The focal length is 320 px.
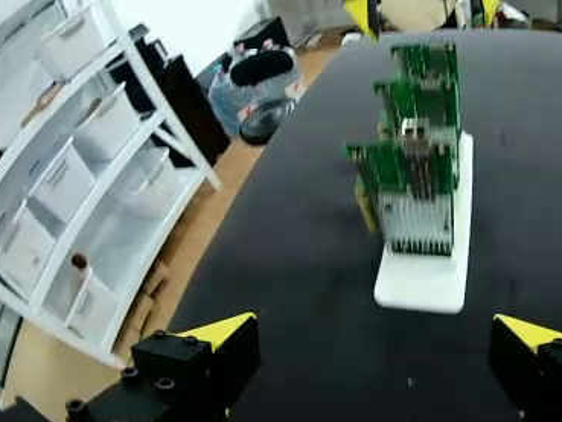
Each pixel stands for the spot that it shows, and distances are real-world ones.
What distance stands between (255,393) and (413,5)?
184.2 centimetres

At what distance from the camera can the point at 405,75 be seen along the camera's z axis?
0.915ft

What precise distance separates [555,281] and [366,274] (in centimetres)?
17.8

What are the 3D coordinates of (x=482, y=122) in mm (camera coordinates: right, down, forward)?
(259, -119, 349)

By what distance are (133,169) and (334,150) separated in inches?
58.06

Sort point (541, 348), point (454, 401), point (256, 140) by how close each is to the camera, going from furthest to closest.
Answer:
1. point (256, 140)
2. point (454, 401)
3. point (541, 348)

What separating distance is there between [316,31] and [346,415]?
3.465m

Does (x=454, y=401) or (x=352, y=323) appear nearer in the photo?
(x=454, y=401)

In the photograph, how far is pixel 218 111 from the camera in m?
2.053

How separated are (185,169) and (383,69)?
1500mm

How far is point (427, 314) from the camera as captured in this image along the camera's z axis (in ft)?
0.789

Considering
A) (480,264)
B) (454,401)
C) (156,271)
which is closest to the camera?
(454,401)

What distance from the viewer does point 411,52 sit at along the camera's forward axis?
257mm

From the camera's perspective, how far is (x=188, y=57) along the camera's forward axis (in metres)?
2.093

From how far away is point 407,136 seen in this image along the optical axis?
0.156 m

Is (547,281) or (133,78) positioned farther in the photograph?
(133,78)

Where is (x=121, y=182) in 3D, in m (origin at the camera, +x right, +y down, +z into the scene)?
(-0.890, -0.144, 1.597)

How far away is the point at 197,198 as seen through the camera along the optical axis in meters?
1.876

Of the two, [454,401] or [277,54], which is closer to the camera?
[454,401]

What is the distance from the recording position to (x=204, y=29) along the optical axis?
7.040 ft

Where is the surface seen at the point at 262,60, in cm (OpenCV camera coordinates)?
(-11.9, -69.6, 139.5)

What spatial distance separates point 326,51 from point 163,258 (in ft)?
7.133

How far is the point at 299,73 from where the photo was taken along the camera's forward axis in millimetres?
1936
